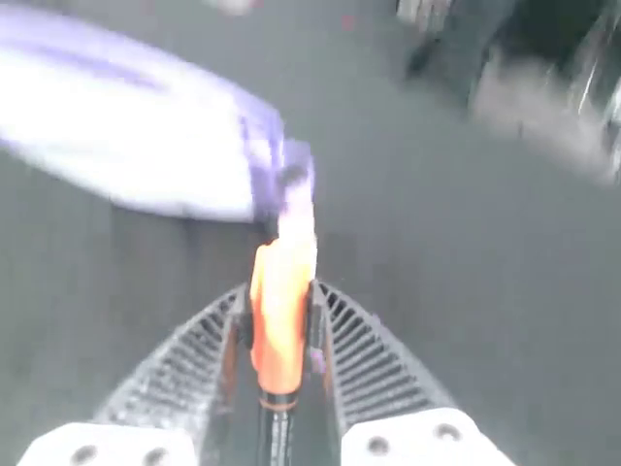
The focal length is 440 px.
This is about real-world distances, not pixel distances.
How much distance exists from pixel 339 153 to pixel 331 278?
118mm

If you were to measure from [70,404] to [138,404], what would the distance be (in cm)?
23.6

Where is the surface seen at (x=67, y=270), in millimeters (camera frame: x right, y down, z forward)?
(-172, 31, 320)

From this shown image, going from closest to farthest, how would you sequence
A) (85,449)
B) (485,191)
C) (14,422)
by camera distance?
(85,449)
(14,422)
(485,191)

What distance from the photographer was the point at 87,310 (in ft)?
1.004

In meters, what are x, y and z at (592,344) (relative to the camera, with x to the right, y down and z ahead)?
(0.203, 0.083, 0.311)

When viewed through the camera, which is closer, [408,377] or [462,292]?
[408,377]

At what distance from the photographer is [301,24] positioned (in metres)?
0.464

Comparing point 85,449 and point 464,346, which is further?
point 464,346

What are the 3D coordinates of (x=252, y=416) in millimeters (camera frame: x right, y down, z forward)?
(-33, 118, 277)

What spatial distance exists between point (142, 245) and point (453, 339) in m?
0.237

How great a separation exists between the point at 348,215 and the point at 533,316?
15.4cm

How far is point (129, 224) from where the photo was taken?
1.116 ft

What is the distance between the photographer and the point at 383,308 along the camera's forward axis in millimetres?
318

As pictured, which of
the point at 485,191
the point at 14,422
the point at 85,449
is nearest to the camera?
the point at 85,449

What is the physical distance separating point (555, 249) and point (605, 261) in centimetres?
3.9

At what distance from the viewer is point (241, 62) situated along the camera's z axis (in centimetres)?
43.5

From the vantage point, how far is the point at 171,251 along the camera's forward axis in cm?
33.0

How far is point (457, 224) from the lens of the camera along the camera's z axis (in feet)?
1.168

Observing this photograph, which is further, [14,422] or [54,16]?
[54,16]

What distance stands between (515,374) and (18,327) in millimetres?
338

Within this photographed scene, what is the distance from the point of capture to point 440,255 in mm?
341

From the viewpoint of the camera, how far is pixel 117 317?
0.997 feet
